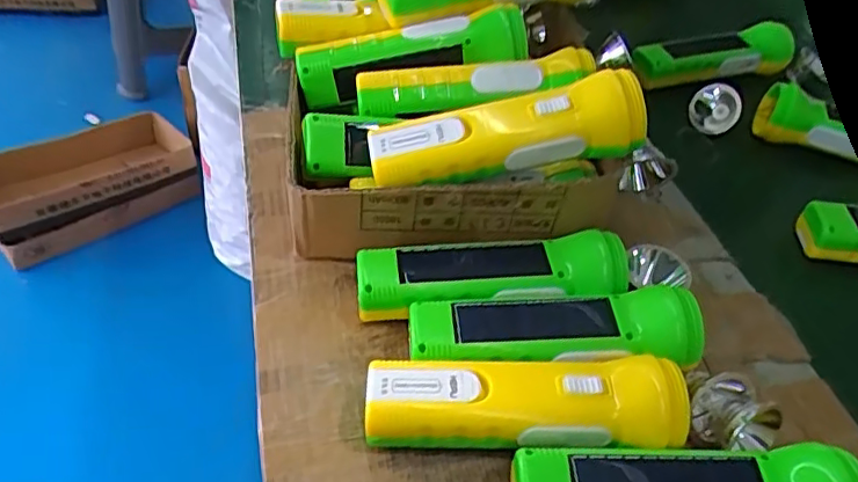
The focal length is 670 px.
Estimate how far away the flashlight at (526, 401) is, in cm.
35.5
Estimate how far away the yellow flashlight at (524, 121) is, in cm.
40.9
